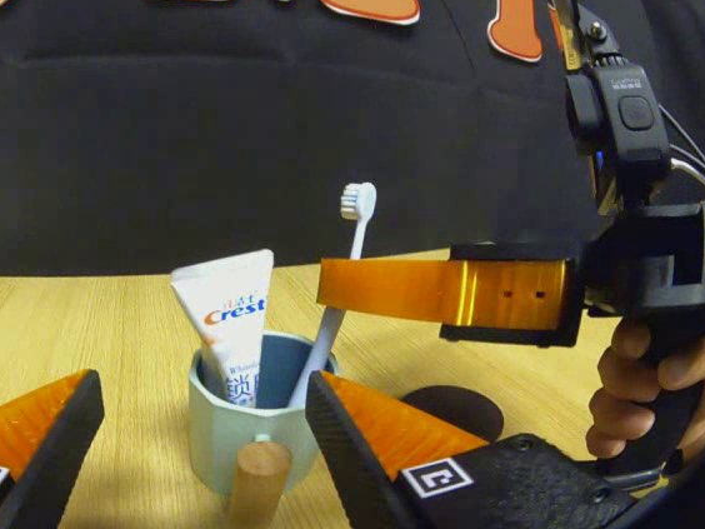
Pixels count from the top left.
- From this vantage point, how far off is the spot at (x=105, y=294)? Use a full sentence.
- The distance from the camera to the spot at (x=105, y=294) is 414 millimetres.
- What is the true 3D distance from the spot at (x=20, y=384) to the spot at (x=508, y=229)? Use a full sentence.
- In the real scene, the spot at (x=20, y=384) and the spot at (x=508, y=229) are separated by 817 millimetres, point to point.
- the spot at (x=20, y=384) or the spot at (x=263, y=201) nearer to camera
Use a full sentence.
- Between the spot at (x=20, y=384) and the spot at (x=263, y=201), the one closer to the camera is the spot at (x=20, y=384).
